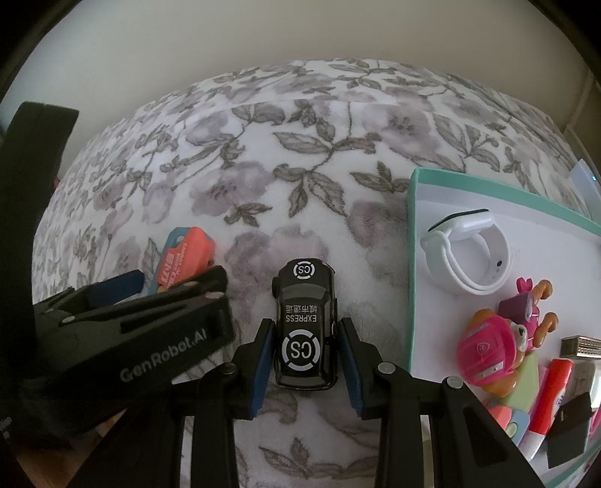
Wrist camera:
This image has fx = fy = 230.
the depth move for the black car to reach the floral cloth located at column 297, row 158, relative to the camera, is farther
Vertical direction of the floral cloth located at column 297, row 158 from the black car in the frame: up
